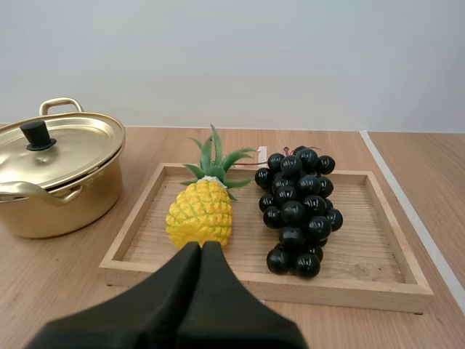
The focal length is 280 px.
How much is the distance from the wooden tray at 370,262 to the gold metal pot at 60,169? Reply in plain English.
As the crow flies, the wooden tray at 370,262 to the gold metal pot at 60,169 is 29.8 cm.
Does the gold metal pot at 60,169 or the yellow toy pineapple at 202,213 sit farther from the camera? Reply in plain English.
In this photo, of the gold metal pot at 60,169 and the yellow toy pineapple at 202,213, the more distant one is the gold metal pot.
